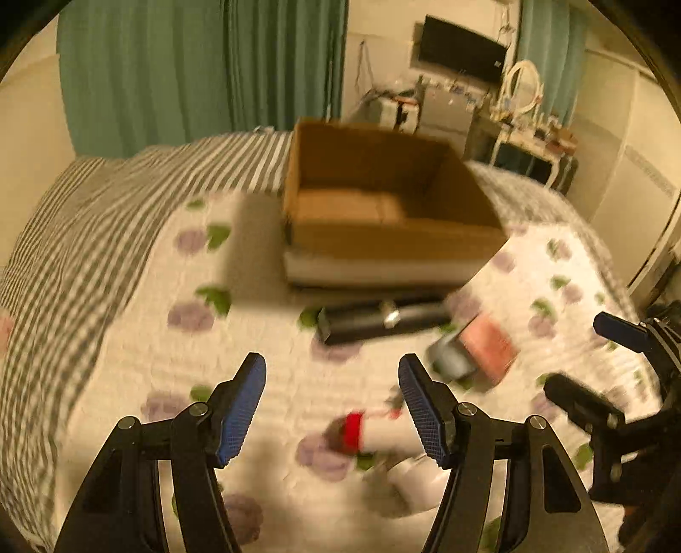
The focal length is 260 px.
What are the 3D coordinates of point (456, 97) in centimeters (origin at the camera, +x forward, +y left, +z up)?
(126.5, -86.3, 132.0)

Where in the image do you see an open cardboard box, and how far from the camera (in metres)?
(383, 238), 0.202 metres

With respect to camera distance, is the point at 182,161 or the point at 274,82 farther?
the point at 274,82

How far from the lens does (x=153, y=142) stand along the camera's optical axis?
90.4 centimetres

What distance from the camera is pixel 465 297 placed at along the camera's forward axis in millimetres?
290

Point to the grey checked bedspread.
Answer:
[64,238]

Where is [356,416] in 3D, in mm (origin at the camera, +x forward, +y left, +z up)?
(184, -20, -96)

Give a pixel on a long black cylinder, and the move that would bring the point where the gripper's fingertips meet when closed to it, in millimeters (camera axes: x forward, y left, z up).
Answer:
[383,320], offset (122, -52, 6)

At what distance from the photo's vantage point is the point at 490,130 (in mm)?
1431

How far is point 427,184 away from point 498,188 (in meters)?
0.210

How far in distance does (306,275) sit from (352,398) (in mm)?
119

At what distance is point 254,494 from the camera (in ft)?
0.476

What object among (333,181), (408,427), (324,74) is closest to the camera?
(408,427)

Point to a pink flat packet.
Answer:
(488, 344)

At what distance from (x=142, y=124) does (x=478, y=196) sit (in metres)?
1.339

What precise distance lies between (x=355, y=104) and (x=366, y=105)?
0.327ft

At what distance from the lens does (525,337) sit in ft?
0.819

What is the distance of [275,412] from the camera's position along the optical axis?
195mm

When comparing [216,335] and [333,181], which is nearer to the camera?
[216,335]

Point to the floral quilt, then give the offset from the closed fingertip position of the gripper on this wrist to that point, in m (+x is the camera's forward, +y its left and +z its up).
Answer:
(140, 340), offset (0.061, 0.174, -0.011)

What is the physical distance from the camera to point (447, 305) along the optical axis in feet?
0.912

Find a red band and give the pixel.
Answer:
(353,431)

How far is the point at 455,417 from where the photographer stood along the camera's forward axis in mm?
71
